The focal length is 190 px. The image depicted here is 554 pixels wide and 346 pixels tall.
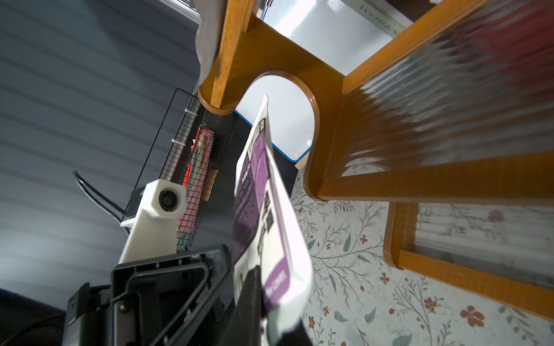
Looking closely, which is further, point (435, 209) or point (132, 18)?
point (132, 18)

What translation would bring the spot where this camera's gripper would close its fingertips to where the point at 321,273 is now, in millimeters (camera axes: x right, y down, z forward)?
(104, 144, 292)

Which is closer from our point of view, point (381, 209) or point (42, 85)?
point (381, 209)

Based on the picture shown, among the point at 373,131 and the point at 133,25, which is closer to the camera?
the point at 373,131

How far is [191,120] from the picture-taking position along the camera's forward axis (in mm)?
558

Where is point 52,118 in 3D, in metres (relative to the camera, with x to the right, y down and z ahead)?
(-0.529, -0.118, 0.474)

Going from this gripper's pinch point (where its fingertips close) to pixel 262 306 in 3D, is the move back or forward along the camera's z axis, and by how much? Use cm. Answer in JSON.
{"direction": "back", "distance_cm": 2.3}

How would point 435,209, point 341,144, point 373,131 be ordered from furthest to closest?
point 435,209
point 341,144
point 373,131

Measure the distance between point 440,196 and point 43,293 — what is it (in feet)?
2.536

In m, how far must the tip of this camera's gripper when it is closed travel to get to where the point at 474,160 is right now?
0.117

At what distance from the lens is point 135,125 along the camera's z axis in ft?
1.733

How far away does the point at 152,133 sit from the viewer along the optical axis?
0.541 meters

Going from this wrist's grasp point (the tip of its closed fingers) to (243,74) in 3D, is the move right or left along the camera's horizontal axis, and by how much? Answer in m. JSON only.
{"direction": "left", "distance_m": 0.025}

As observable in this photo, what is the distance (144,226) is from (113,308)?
6.6cm

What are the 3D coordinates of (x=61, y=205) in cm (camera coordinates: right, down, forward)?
(-50.9, 8.2, 47.6)

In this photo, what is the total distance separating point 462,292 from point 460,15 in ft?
0.774

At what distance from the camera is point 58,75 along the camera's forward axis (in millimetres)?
479

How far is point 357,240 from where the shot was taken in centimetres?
33.7

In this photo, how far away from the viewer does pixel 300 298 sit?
60 millimetres

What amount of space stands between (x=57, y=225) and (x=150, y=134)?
0.296 meters

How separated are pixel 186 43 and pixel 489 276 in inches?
28.87

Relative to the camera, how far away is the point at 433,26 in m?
0.150

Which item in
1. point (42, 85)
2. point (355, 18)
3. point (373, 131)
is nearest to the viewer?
point (373, 131)

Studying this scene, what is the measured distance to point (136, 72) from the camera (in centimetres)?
53.1

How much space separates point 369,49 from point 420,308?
0.319m

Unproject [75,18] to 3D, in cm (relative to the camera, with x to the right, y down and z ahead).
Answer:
(-49.2, -36.0, 49.3)

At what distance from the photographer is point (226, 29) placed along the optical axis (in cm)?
9.9
